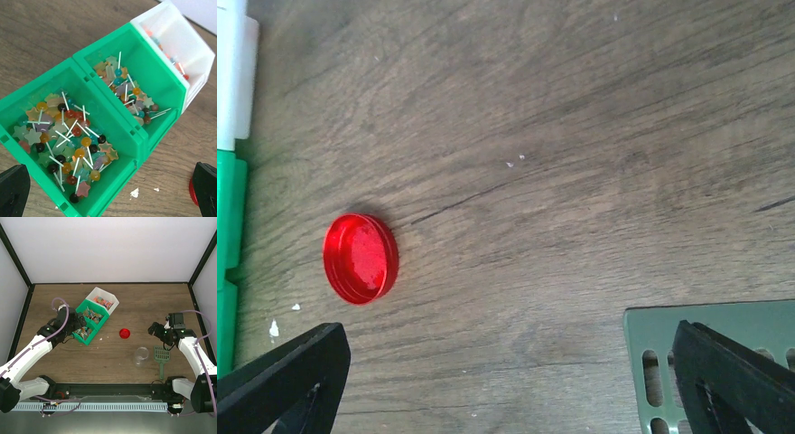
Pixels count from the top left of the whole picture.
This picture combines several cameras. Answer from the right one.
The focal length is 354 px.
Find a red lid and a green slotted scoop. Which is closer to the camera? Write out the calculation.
Red lid: at (360, 258), depth ≈ 25.8 cm
Green slotted scoop: at (656, 329), depth ≈ 16.8 cm
Compare the depths: 16.8 < 25.8
Closer: green slotted scoop
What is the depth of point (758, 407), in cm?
6.4
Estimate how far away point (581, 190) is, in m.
0.183
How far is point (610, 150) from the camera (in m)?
0.175
